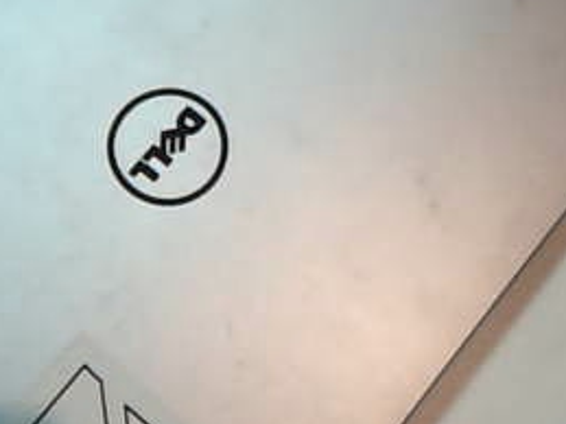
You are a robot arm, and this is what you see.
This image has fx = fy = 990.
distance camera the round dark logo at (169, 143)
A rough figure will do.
13 inches

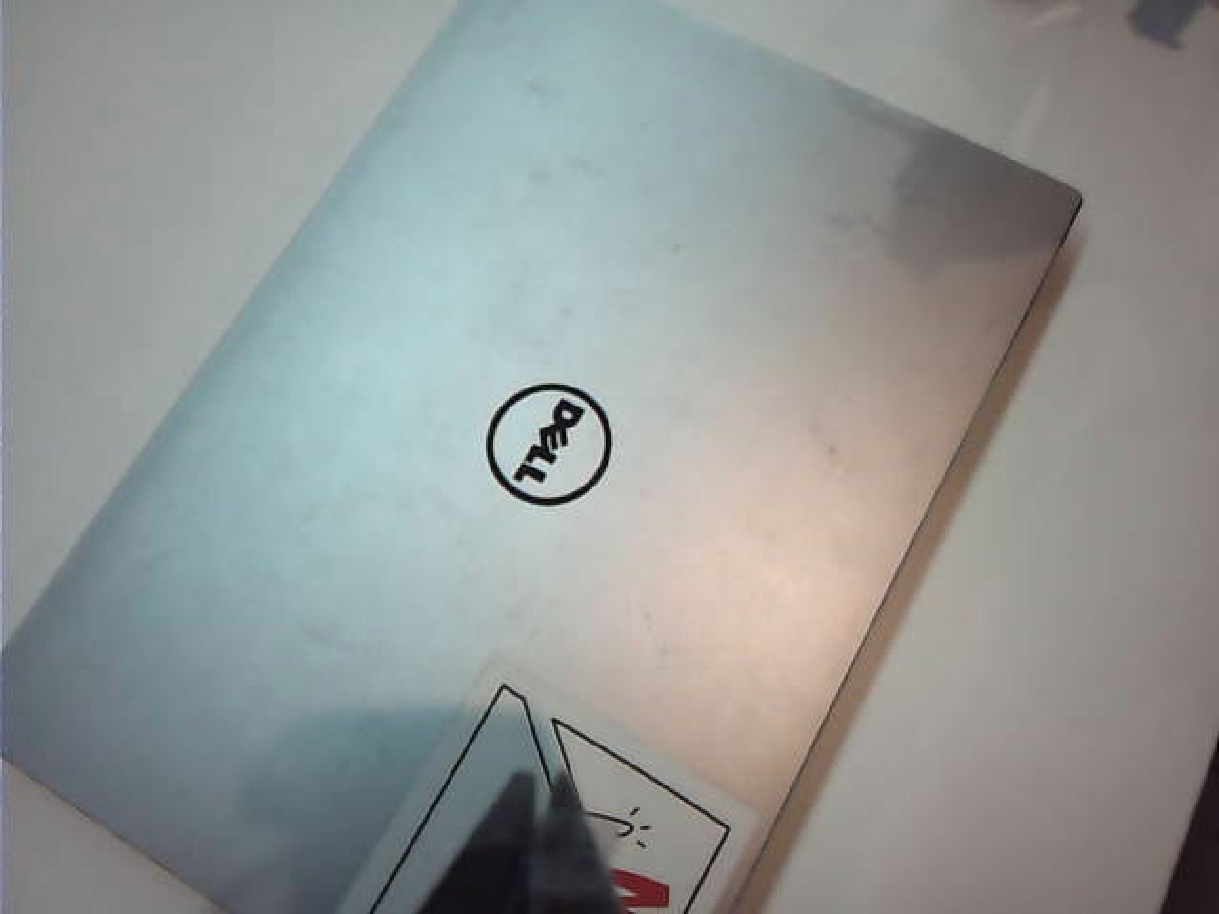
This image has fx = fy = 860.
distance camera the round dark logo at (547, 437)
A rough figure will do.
11 inches

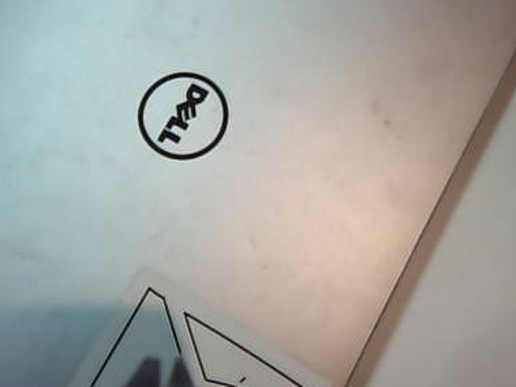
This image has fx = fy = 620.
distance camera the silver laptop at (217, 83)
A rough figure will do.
11 inches

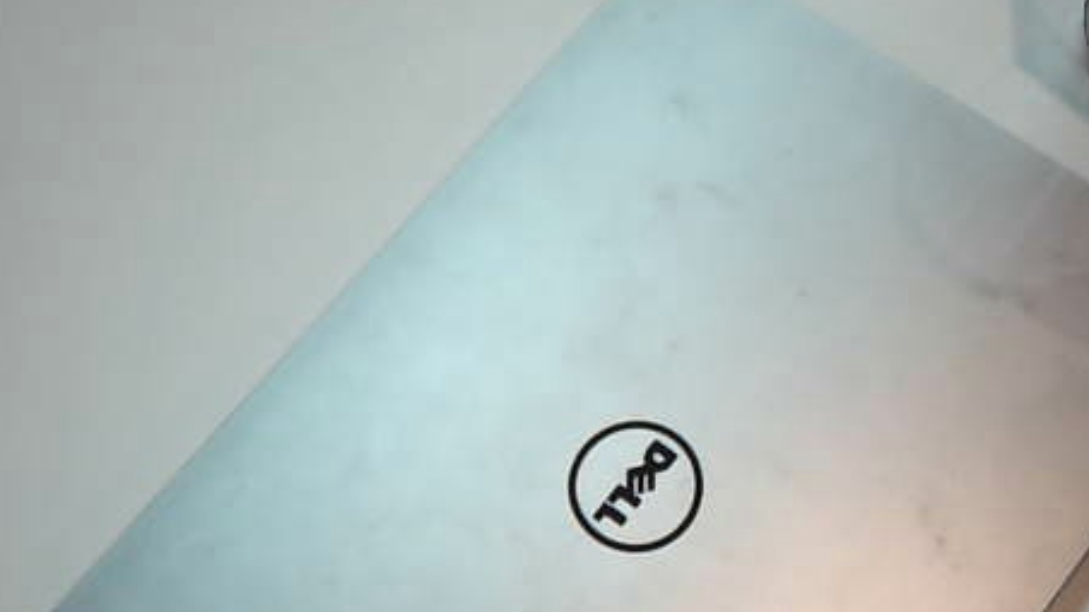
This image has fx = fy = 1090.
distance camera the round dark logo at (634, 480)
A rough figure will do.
13 inches

